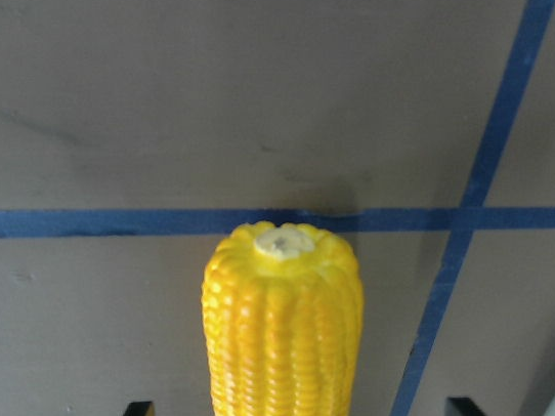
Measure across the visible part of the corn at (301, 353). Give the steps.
True span ≈ 4.6 cm
Edge pixels: (208, 353), (356, 353)
Apparent span = 356 − 208 = 148 px
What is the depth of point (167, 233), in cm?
15.9
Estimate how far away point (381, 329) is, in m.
0.20
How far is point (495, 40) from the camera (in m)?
0.14
